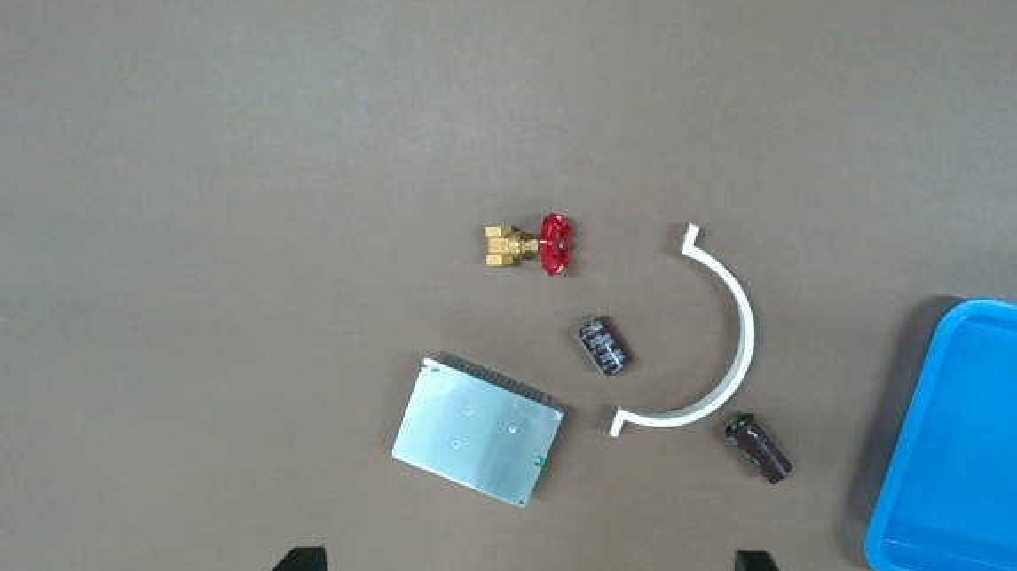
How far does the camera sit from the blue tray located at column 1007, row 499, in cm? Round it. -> approx. 62 cm
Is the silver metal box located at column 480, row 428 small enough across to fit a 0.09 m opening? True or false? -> false
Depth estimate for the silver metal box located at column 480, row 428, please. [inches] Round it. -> approx. 24 in
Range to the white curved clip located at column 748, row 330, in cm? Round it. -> approx. 59 cm
